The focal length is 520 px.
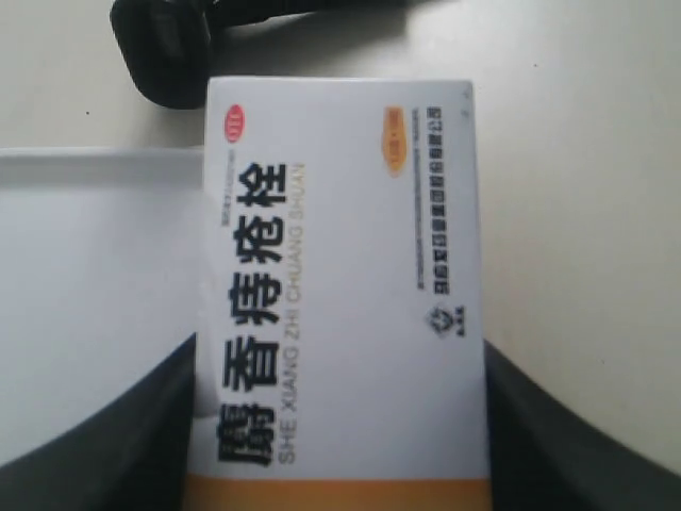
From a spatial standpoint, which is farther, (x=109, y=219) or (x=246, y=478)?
(x=109, y=219)

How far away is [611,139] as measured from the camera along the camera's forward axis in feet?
0.846

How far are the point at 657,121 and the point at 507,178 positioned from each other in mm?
81

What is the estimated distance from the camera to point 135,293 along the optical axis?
240mm

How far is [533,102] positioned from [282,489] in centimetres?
25.7

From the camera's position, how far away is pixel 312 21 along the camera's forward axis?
0.319m

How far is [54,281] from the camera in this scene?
24.7 centimetres

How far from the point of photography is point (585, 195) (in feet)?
0.801

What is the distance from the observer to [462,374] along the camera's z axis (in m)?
0.091

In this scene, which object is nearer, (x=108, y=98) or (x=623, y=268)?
(x=623, y=268)

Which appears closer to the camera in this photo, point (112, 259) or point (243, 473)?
point (243, 473)

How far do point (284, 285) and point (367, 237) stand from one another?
0.017 m

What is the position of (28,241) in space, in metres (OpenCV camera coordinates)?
(-0.152, 0.005, 0.260)

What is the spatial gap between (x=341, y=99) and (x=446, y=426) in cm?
6.3

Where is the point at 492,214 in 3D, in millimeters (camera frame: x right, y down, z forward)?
(71, -8, 244)

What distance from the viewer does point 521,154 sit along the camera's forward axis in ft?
0.847

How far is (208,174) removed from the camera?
0.099 m

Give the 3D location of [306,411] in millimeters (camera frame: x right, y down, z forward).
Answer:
(-5, 30, 87)

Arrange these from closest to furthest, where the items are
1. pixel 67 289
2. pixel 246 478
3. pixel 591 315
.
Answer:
pixel 246 478 < pixel 591 315 < pixel 67 289

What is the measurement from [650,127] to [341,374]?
240mm

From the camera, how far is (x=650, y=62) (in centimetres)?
27.9

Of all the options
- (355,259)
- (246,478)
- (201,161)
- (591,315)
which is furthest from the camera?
(201,161)

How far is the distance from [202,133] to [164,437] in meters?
0.227
